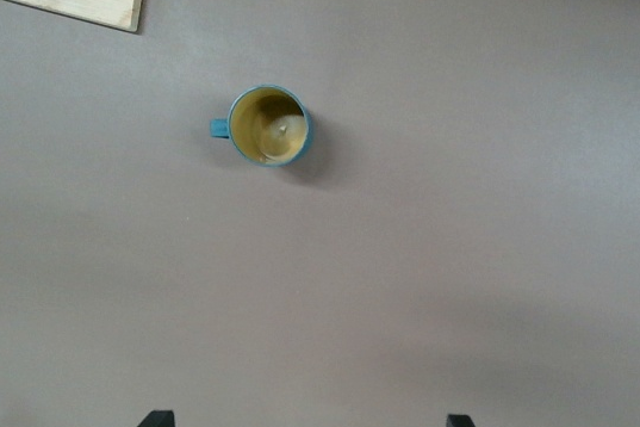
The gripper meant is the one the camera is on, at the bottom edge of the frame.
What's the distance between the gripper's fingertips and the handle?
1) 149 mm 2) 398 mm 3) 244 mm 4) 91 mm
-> 2) 398 mm
